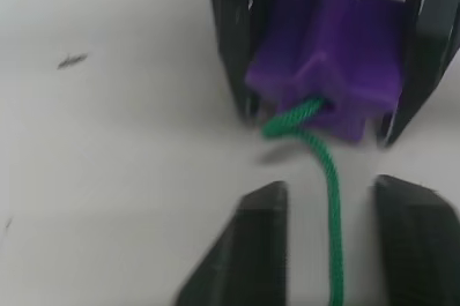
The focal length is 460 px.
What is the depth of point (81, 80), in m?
0.120
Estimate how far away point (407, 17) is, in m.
0.098
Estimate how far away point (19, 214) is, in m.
0.103
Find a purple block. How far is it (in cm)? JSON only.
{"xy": [333, 38], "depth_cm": 9.2}
